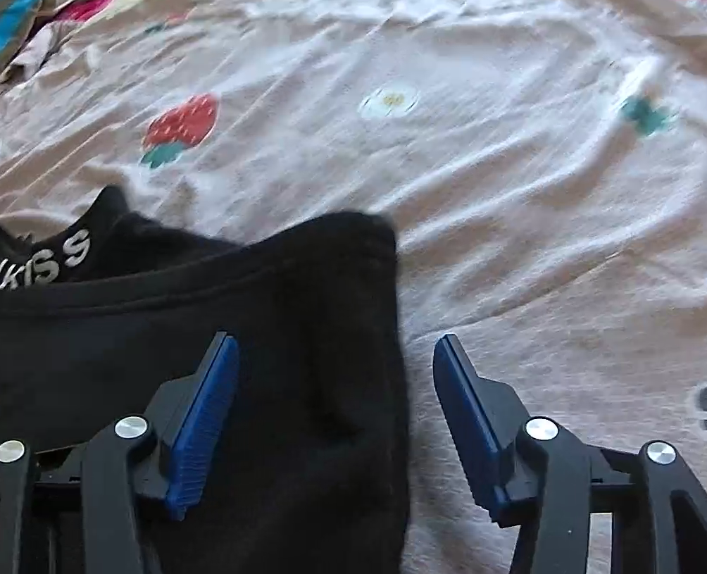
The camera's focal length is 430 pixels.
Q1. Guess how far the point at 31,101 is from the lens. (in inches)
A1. It's roughly 15.4 inches from the lens.

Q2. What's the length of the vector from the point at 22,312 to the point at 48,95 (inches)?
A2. roughly 15.5 inches

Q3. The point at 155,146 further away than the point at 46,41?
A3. no

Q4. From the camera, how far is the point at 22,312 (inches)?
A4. The point at 22,312 sits about 6.0 inches away.

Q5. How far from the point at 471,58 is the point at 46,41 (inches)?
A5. It comes to 27.6 inches.

